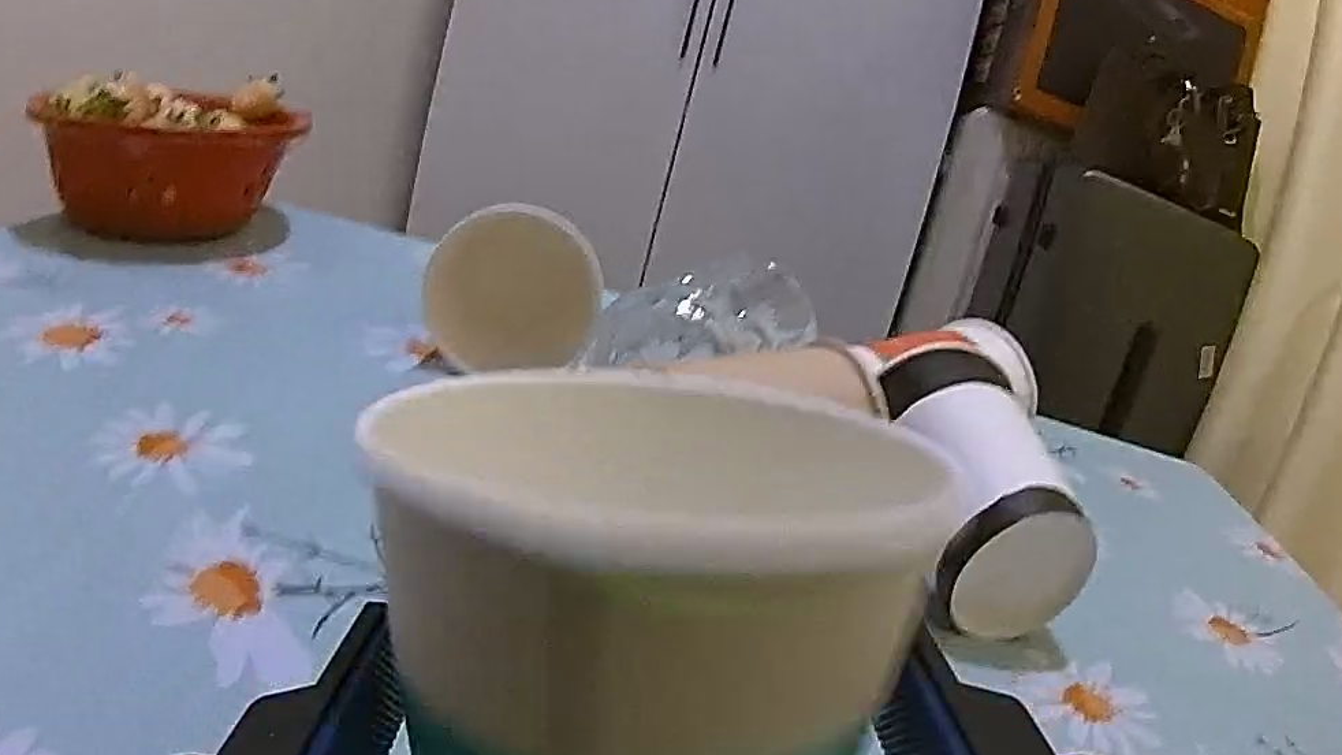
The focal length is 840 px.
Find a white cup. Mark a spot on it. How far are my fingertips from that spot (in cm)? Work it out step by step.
Where the fingertips would meet: pixel (636, 640), depth ≈ 12.9 cm
White cup: pixel (514, 281), depth ≈ 34.1 cm
Forward = object depth − fingertip depth = 34.1 − 12.9 = 21.2 cm
Right of the fingertips ≈ -4.8 cm
Down from the fingertips ≈ -8.9 cm
Straight-line distance = √(forward² + right² + down²) = √(21.2² + (-4.8)² + (-8.9)²) = 23.5 cm
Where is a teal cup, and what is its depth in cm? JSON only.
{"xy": [658, 588], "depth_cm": 6.7}
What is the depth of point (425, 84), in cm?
160.6
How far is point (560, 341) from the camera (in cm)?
34.8
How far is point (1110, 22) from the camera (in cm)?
110.5
